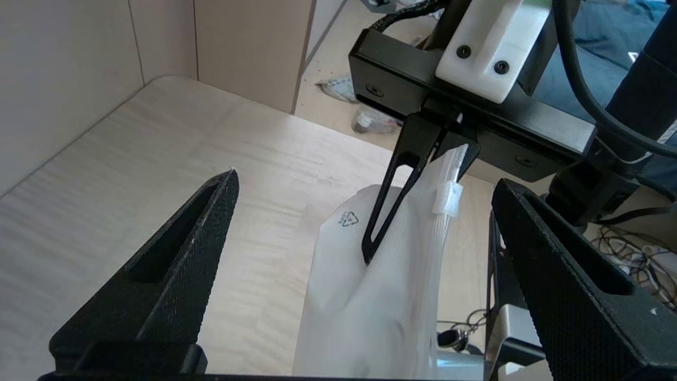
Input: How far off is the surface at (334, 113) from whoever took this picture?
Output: The surface at (334, 113) sits about 1620 mm away.
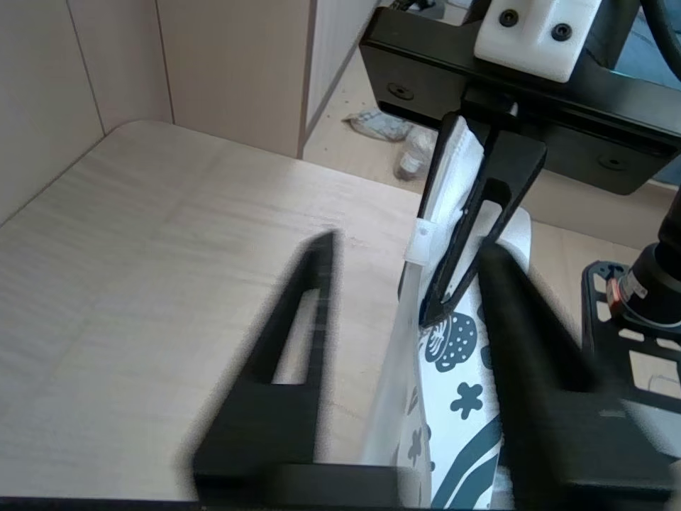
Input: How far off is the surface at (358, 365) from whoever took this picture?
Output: The surface at (358, 365) sits about 303 mm away.
